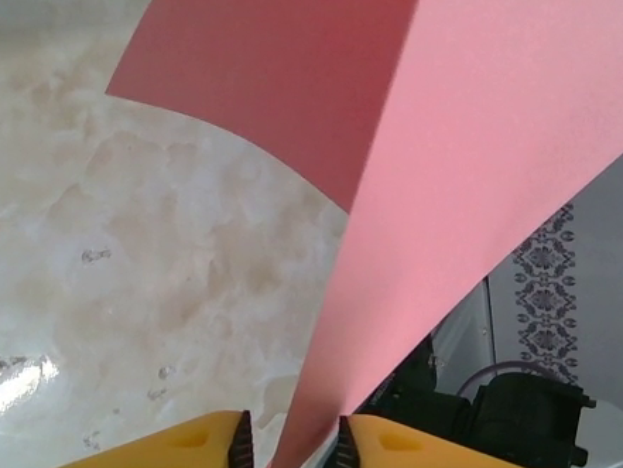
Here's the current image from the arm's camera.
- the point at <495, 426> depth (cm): 39.7
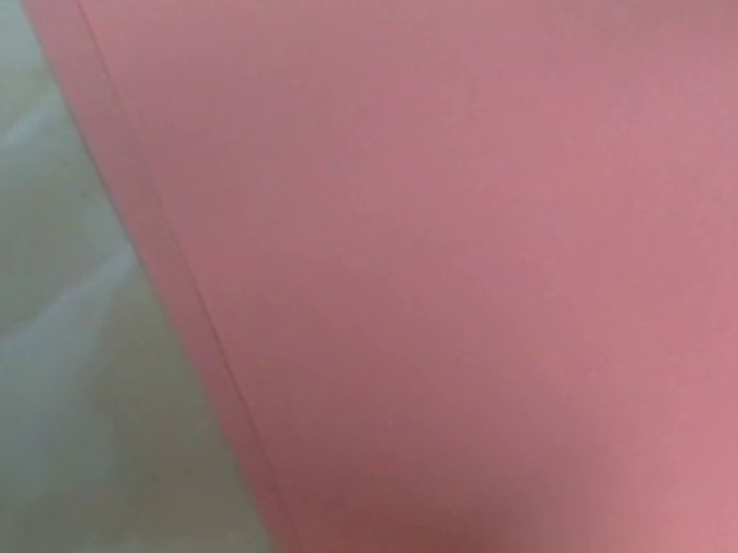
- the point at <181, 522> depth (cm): 7.5
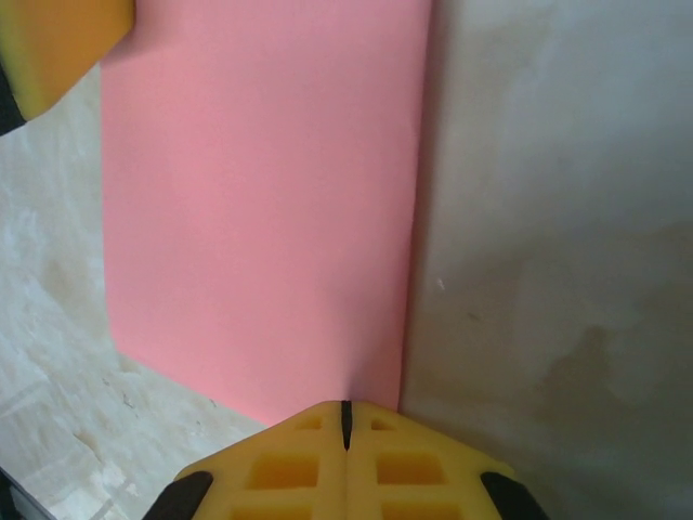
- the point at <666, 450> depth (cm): 6.1
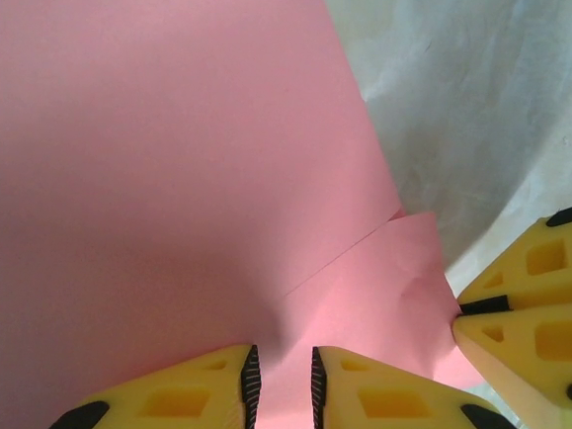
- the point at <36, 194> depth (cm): 6.0
